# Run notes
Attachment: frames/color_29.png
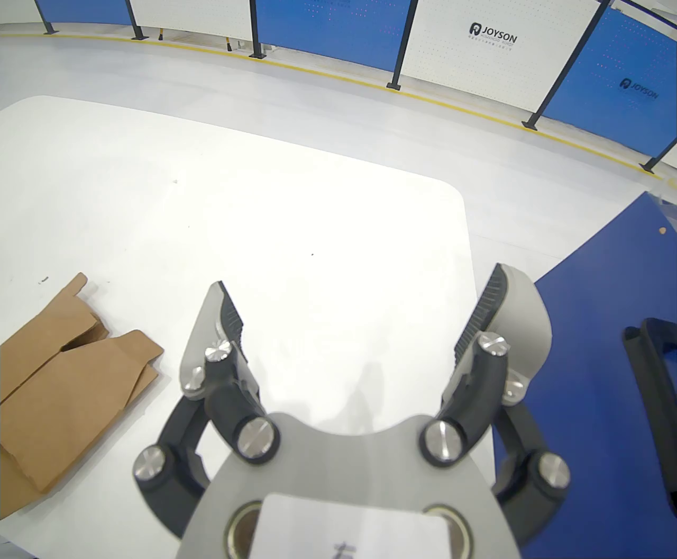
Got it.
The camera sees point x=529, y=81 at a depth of two hundred twenty-three centimetres.
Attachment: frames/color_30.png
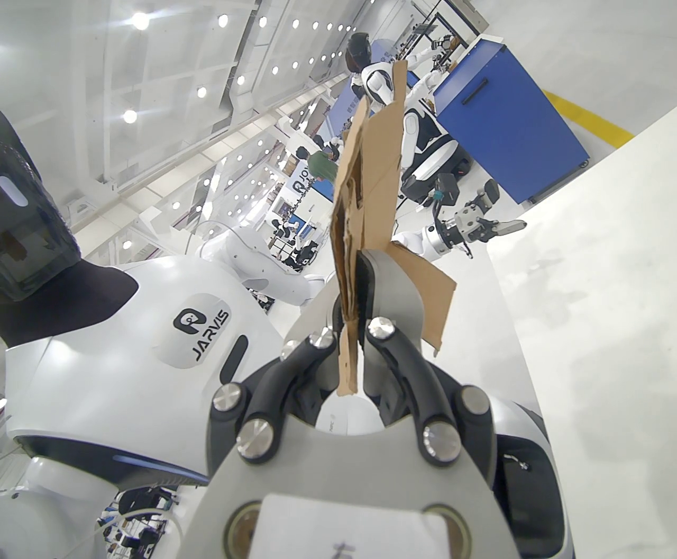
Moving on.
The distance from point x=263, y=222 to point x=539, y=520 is six hundred one centimetres.
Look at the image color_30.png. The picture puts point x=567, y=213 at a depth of fifty-eight centimetres.
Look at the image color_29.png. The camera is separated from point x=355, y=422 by twenty-four centimetres.
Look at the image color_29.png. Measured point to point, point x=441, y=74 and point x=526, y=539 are three hundred eleven centimetres apart.
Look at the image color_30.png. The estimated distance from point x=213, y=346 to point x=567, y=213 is seventy-five centimetres.
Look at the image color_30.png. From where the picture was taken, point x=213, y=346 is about thirty centimetres away.
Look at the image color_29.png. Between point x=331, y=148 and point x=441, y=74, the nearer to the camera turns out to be point x=331, y=148.
